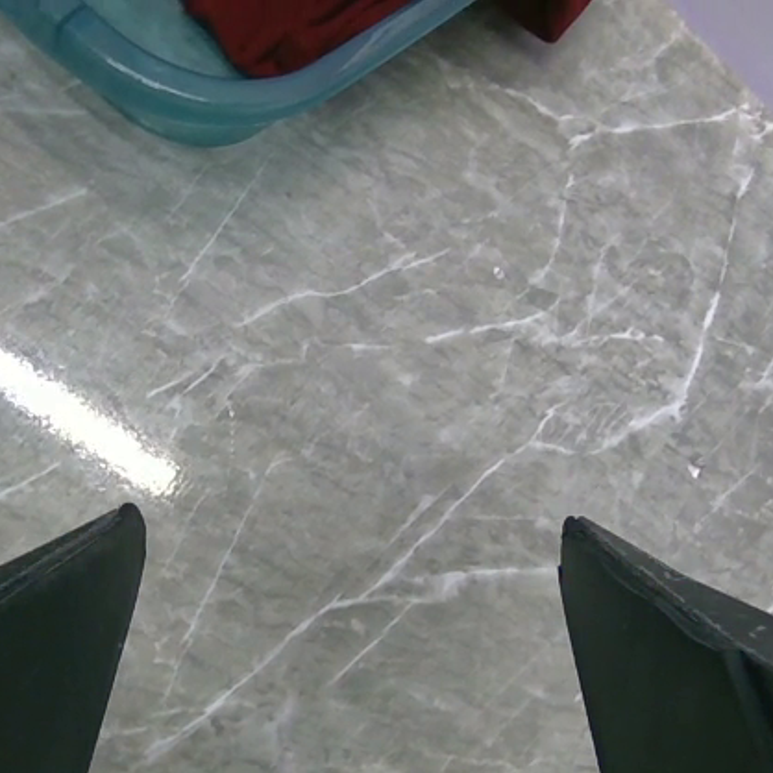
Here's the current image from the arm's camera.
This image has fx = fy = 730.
* **gripper advance to level with the red cloth located at [272, 34] (meters):** 0.305
* **the red cloth located at [272, 34] L/R:** left
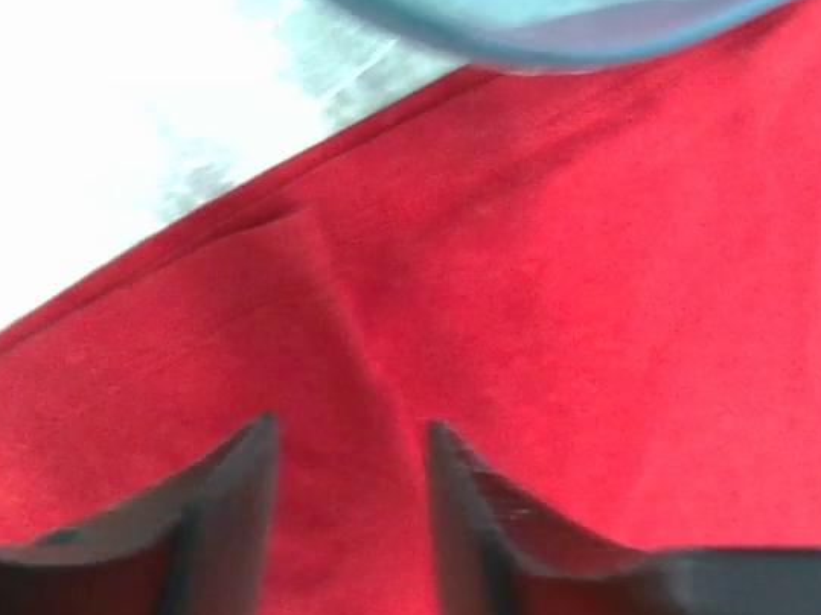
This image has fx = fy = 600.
* **gripper advance to level with the red cloth located at [597, 271] (meters):** 0.077
* **the red cloth located at [597, 271] L/R:** right
